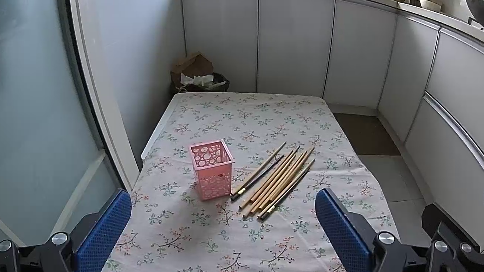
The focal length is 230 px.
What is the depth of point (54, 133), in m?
0.280
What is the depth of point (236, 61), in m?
1.199
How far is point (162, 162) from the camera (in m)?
0.558
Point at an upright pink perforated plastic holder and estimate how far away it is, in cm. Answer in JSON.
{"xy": [212, 169], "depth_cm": 42.2}
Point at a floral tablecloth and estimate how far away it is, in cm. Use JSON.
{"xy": [210, 271], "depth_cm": 33.4}
